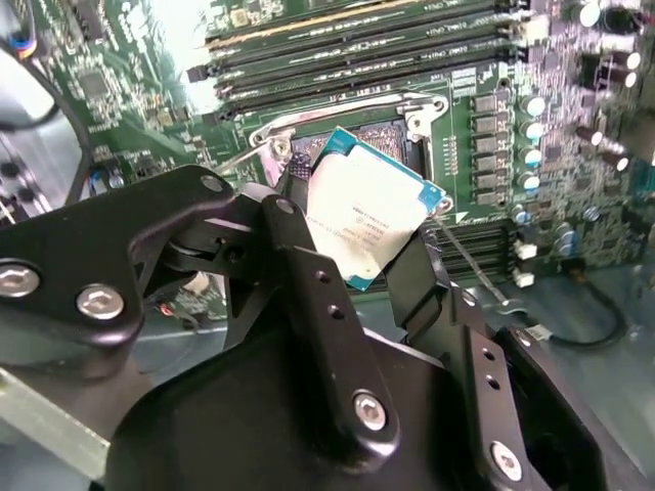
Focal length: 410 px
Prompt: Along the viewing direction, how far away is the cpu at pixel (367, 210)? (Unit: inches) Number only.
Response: 5.7

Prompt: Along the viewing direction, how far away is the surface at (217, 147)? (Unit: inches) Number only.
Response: 8.6

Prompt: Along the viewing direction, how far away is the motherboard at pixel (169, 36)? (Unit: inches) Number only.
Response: 7.5

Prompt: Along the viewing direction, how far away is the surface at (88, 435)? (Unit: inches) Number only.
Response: 2.2

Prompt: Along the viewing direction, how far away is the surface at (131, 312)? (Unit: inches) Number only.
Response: 2.4

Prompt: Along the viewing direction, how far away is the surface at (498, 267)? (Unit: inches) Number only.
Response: 9.8

